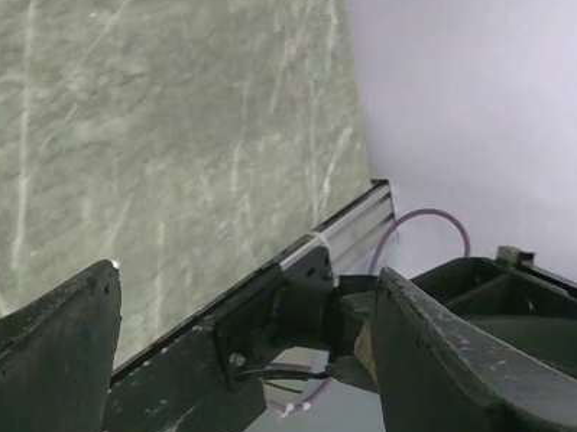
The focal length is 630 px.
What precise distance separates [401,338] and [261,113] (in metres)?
0.510

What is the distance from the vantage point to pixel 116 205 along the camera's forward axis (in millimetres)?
460

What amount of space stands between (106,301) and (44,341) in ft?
0.118

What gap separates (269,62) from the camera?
0.620 meters

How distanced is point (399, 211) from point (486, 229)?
0.116 metres

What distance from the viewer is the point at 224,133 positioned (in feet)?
1.840

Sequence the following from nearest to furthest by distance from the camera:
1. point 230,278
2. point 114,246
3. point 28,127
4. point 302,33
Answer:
point 28,127, point 114,246, point 230,278, point 302,33

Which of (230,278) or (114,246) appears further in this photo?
(230,278)

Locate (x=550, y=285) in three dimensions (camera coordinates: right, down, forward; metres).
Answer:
(0.115, 0.030, 0.277)

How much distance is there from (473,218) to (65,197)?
534 mm

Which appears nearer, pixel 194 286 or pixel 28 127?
pixel 28 127

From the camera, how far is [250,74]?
1.944 feet

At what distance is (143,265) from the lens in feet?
1.585

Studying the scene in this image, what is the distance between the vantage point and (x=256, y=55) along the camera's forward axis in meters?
0.601

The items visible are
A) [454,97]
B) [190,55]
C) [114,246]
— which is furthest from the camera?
[454,97]

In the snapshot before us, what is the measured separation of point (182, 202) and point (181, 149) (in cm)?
4.4

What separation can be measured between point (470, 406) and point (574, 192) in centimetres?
70.6

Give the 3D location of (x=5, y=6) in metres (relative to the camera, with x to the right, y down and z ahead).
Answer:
(-0.177, -0.131, 0.381)

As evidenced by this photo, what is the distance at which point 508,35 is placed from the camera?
692 millimetres

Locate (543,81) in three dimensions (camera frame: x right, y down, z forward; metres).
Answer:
(0.280, -0.148, 0.690)

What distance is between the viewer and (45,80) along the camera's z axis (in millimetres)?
405

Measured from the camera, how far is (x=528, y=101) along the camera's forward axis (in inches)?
27.75

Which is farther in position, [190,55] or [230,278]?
[230,278]
